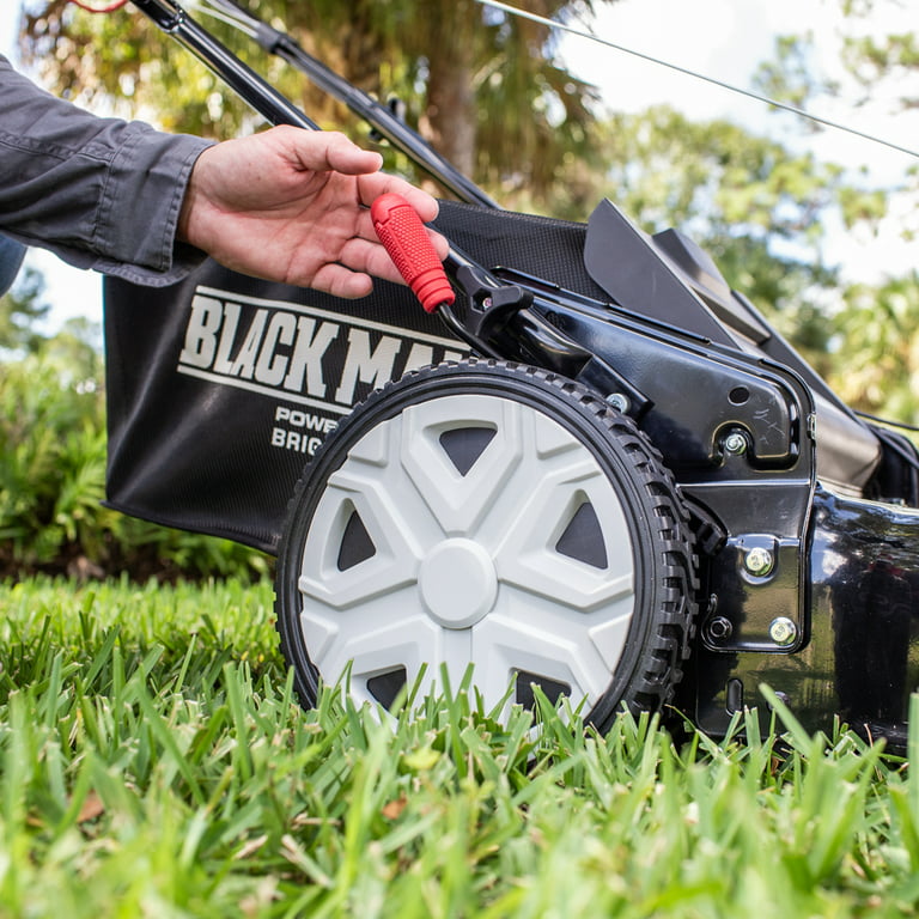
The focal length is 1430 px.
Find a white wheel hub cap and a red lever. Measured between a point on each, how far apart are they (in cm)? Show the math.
White wheel hub cap: pixel (468, 554), depth ≈ 90.2 cm
Red lever: pixel (411, 250), depth ≈ 97.7 cm
Gap across the image ≈ 20.7 cm
Depth gap = 97.7 − 90.2 = 7.5 cm
Straight-line distance = √(gap across the image² + depth gap²) = √(20.7² + 7.5²) = 22.0 cm
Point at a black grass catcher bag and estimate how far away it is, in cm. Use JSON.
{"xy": [273, 373], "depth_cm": 113.1}
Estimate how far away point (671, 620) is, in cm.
84.6
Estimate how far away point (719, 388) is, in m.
0.915
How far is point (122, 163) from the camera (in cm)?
99.8
